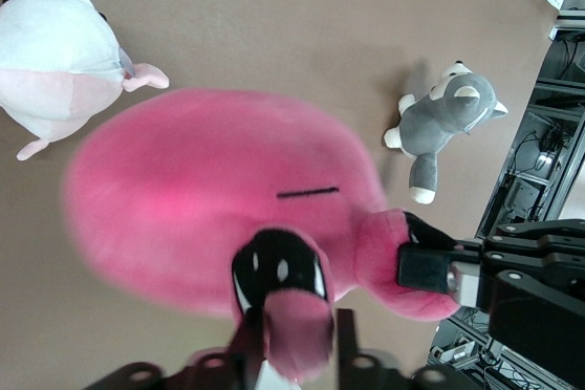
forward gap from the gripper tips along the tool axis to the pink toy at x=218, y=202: 0.042 m.
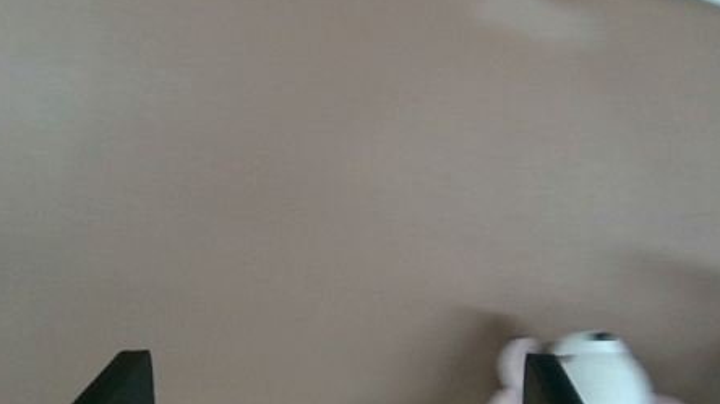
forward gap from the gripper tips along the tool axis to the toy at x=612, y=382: 0.347 m.
